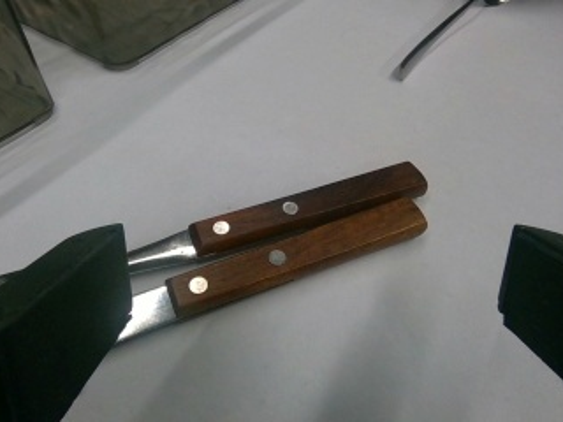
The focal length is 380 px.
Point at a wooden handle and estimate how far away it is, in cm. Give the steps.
Location: (270, 266)
Edge pixels: (173, 300), (420, 213)
Size in the image = √((420 − 173)² + (300 − 213)²) = 262 px
Physical size ≈ 9.8 cm
Depth = focal length × physical size ÷ size in the image = 380 × 9.8 ÷ 262 = 14.2 cm
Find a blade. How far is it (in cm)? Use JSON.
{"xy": [152, 313], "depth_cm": 12.1}
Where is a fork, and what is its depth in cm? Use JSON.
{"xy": [234, 231], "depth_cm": 13.7}
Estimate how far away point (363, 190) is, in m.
0.155
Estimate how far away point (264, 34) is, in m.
0.237
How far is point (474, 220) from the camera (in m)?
0.165
